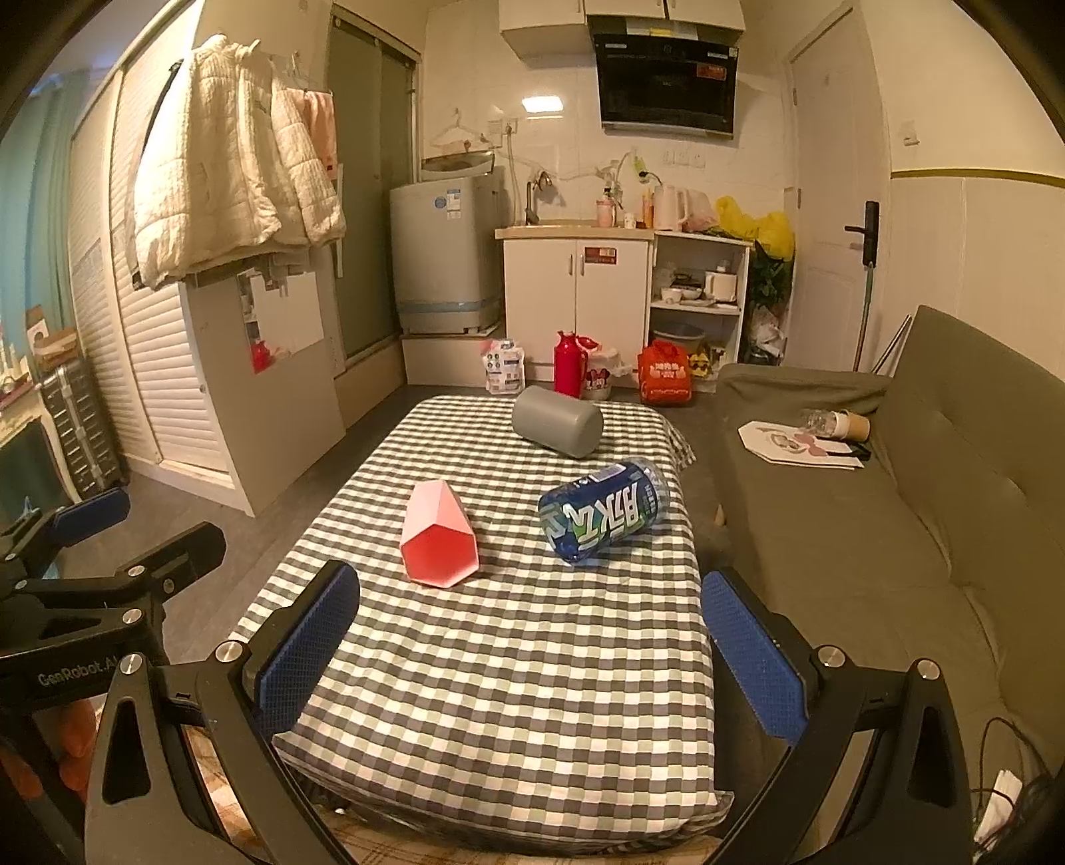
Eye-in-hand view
Q1. Please state where the blue bottle is relative to the camera as three numbers (x, y, z) in centimeters, using axes x forward, y left, z up.
A1. (34.0, -5.7, -5.3)

Q2. Measured from the camera, what are the coordinates of the pink hexagonal cup along x forward, y left, z up? Please use centimeters.
A2. (32.1, 7.7, -8.0)

